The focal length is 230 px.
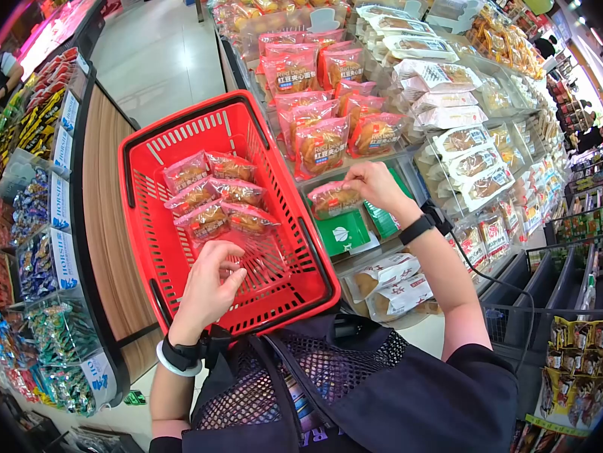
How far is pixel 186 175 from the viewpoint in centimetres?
53.2

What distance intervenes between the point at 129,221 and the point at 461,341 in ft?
1.87

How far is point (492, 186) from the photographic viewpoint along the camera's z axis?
418 millimetres

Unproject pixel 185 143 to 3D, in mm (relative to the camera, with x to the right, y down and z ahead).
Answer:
(-272, -193, 470)

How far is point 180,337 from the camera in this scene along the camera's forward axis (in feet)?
0.76

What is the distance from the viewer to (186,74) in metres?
1.35

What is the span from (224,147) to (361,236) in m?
0.42

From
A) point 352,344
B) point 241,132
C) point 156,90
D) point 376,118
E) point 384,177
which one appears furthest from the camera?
point 156,90

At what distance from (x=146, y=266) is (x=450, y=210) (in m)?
0.65

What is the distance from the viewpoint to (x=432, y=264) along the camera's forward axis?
310 millimetres

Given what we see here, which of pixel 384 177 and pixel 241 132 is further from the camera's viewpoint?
pixel 241 132

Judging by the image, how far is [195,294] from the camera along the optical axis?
0.826 ft

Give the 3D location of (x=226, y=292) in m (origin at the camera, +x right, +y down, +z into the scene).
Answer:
(-0.094, 0.084, 0.274)

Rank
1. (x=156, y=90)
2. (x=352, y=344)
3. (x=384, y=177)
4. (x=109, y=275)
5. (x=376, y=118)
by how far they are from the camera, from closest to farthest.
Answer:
(x=352, y=344) → (x=384, y=177) → (x=376, y=118) → (x=109, y=275) → (x=156, y=90)

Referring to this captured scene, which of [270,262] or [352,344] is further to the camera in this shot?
[270,262]

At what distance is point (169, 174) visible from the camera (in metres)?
0.51

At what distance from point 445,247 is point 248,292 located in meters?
0.49

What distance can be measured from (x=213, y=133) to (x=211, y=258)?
35.0 centimetres

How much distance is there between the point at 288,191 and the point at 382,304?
318mm

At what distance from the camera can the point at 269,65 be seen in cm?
42.1

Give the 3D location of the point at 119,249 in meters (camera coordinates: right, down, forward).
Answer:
(-0.754, 0.101, 0.742)

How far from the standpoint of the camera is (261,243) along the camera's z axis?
62.1 centimetres
